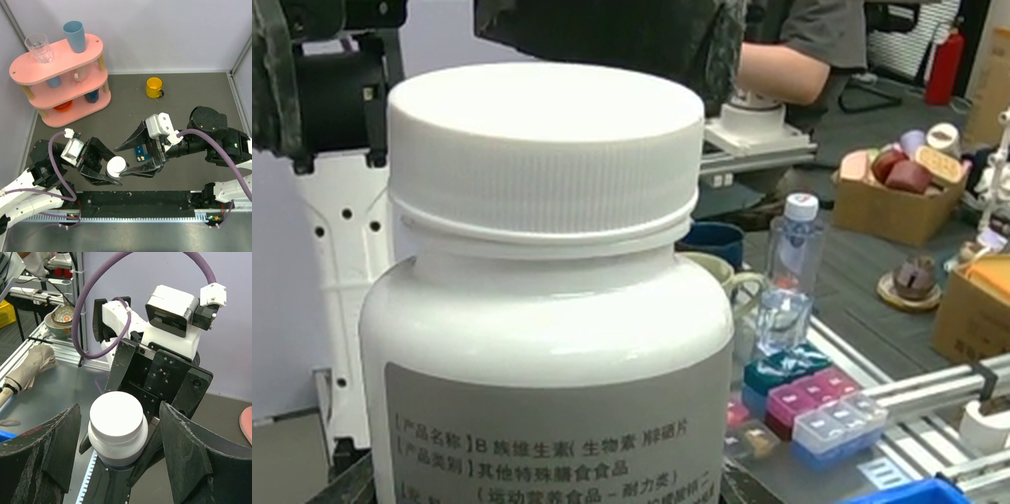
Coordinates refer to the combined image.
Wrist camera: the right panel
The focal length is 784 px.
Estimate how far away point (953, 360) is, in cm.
225.4
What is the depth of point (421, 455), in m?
0.093
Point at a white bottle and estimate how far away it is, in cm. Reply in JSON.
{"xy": [542, 421], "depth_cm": 8.7}
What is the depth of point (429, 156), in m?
0.084
